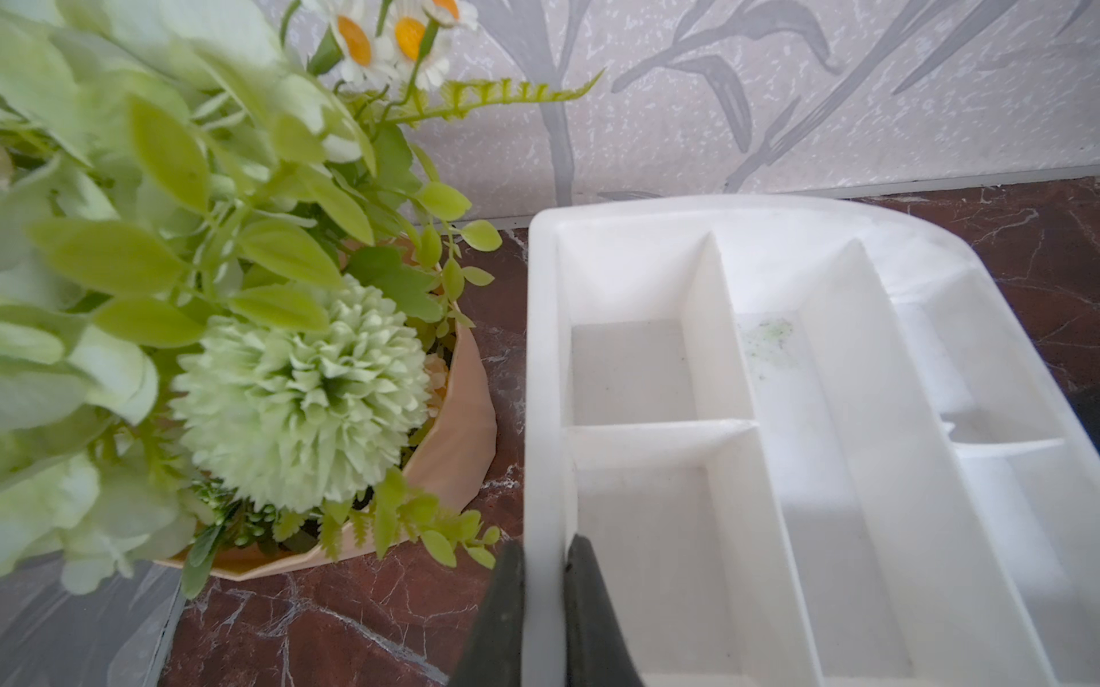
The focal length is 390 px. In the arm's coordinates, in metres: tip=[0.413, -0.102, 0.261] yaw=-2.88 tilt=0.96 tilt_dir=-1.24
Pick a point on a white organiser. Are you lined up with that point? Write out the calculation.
White organiser: at (811, 449)
Spot straight below the gripper: (548, 559)
Error right in the picture ~ 0.096 m
Error up in the picture ~ 0.034 m
Picture right, in the arm's axes = (cos(yaw), sin(yaw)) = (cos(-2.88), sin(-2.88)) = (-0.966, -0.259)
Picture up, in the arm's axes = (-sin(yaw), cos(yaw)) = (0.259, -0.966)
Move = error right * picture right + error up * picture up = 0.096 * (-0.966, -0.259) + 0.034 * (0.259, -0.966) = (-0.084, -0.058) m
Goal = tip + move = (0.413, -0.102) + (-0.084, -0.058) = (0.329, -0.160) m
Distance to move = sqrt((-0.084)**2 + (-0.058)**2) = 0.102 m
Lined up (within 0.02 m)? 0.102 >= 0.02, so no
